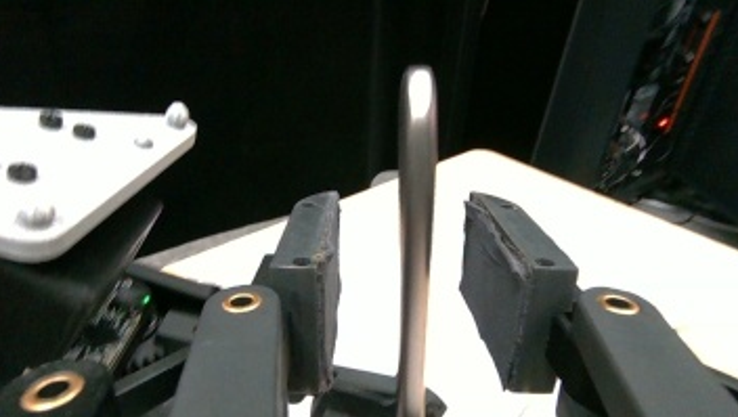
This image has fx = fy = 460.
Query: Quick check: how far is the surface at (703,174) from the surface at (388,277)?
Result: around 172.0 cm
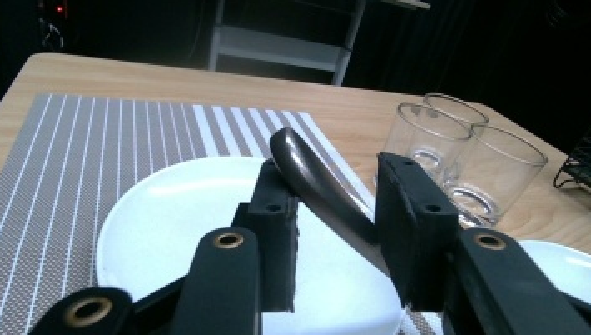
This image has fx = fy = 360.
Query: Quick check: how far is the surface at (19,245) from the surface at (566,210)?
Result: around 54.8 cm
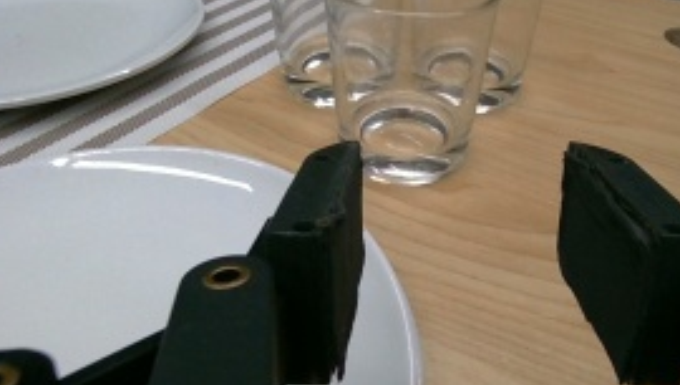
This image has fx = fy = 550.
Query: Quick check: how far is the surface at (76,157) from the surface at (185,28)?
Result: around 13.7 cm
